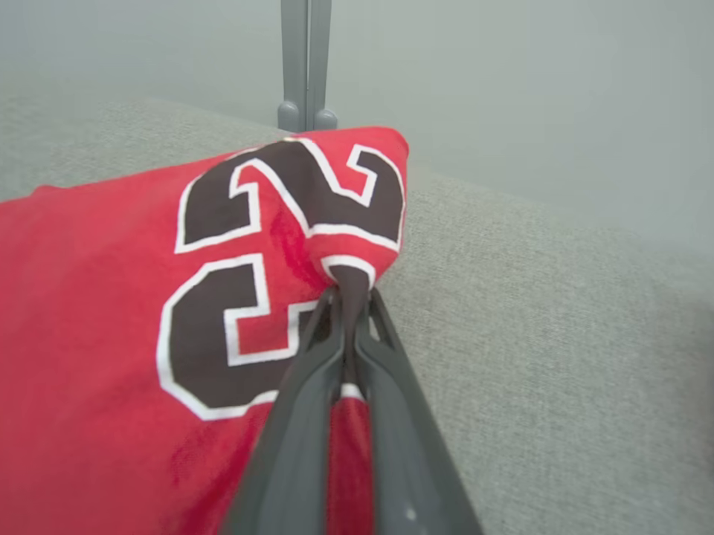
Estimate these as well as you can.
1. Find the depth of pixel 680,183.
55.0 cm.
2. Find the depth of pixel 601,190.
59.1 cm.
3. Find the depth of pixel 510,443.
15.9 cm.
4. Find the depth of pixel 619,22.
43.9 cm.
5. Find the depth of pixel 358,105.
59.9 cm.
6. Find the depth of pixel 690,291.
24.9 cm.
